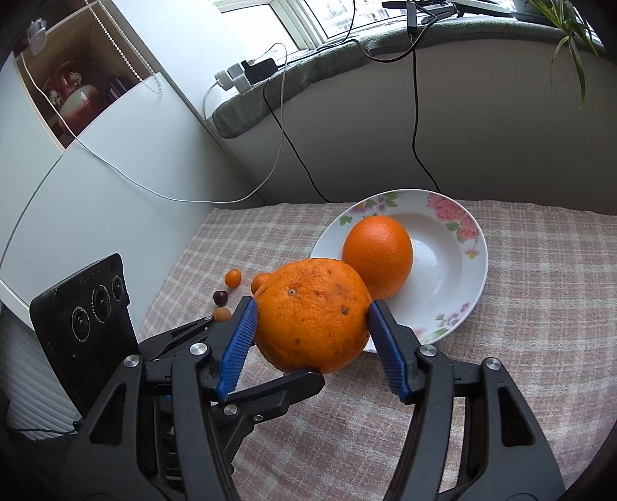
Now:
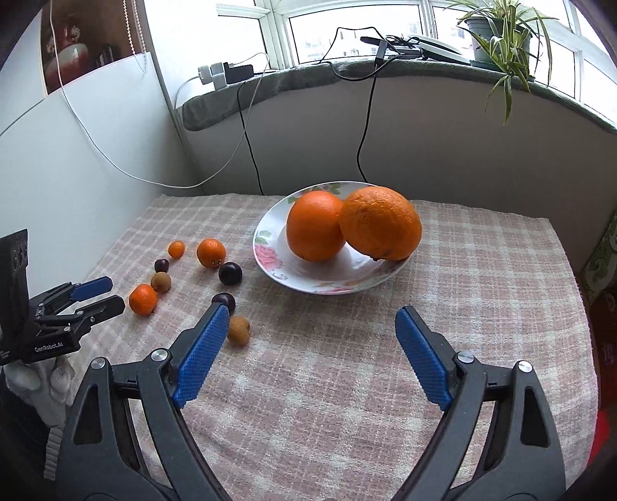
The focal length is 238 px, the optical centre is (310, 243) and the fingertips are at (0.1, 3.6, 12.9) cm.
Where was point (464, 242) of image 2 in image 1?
[539, 262]
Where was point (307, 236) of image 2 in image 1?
[365, 276]
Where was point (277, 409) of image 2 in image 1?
[329, 452]
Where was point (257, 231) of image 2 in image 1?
[313, 254]
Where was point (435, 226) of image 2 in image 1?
[507, 239]
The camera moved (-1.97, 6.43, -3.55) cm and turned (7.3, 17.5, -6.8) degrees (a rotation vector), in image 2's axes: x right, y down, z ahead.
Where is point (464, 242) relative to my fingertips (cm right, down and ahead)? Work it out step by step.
Match in image 1: (539, 262)
Lens distortion: too large to triangulate
Estimated depth ≈ 23.8 cm
Right of the camera ≈ 18.2 cm
Down from the camera ≈ -0.1 cm
Offset = (right, down, depth) − fingertips = (18.2, -0.1, 23.8) − (0.1, 3.6, 12.9) = (18.1, -3.7, 10.9) cm
If I closed now, would that point be between the fingertips? no
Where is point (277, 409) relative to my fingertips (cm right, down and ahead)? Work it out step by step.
Match in image 1: (329, 452)
Lens distortion: too large to triangulate
Estimated depth ≈ 15.1 cm
Right of the camera ≈ -2.6 cm
Down from the camera ≈ 12.9 cm
Offset = (right, down, depth) − fingertips = (-2.6, 12.9, 15.1) − (0.1, 3.6, 12.9) = (-2.7, 9.3, 2.2) cm
If I closed now, would that point be between the fingertips? no
